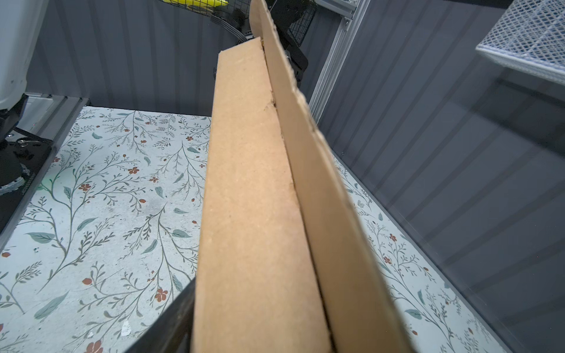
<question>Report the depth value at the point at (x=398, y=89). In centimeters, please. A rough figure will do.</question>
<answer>About 54 cm.</answer>
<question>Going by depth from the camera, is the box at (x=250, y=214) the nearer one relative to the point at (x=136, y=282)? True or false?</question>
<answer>True.</answer>
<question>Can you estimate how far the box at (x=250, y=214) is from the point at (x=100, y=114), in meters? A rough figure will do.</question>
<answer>About 0.62 m.</answer>
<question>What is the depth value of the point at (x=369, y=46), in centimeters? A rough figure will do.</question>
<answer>About 61 cm.</answer>
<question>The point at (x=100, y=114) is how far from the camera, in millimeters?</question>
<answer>About 501 mm.</answer>
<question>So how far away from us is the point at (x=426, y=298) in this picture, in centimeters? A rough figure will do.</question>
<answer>About 38 cm.</answer>
